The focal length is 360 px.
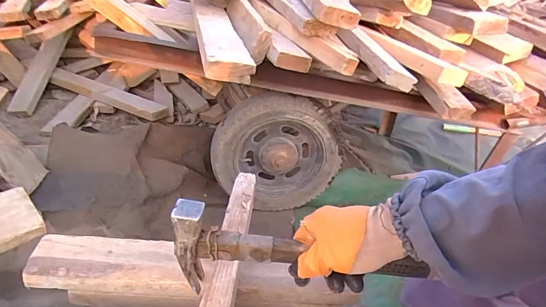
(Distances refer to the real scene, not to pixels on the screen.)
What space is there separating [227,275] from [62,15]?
4.273ft

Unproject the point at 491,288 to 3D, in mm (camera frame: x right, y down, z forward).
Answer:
(226, 139, 372)

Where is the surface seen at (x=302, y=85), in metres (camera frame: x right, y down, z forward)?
(0.071, -0.166, 0.882)

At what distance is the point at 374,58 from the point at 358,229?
53.0 centimetres

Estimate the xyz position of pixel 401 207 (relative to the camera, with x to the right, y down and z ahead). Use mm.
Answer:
(130, 55, 363)

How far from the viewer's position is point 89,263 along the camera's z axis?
56.8cm

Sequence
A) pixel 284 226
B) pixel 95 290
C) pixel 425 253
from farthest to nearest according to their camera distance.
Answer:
pixel 284 226
pixel 95 290
pixel 425 253

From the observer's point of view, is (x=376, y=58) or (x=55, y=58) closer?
(x=376, y=58)

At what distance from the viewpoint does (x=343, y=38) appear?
872 millimetres

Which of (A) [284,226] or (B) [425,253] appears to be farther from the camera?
(A) [284,226]

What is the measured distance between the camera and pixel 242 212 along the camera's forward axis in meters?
0.58

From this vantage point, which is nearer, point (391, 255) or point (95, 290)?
point (391, 255)

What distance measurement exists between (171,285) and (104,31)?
538 millimetres

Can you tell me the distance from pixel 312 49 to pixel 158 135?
0.50m

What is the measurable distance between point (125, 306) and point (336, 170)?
64.9cm

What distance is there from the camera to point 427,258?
0.35 metres

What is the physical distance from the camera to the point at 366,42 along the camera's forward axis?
89.0 centimetres

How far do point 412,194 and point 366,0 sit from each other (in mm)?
719

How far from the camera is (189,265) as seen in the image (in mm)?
426

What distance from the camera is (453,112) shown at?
83.6 cm

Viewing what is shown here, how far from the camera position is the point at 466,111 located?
0.84 meters

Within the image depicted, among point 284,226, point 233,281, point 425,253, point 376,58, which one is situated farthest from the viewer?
point 284,226

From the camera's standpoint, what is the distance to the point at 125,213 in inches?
33.20
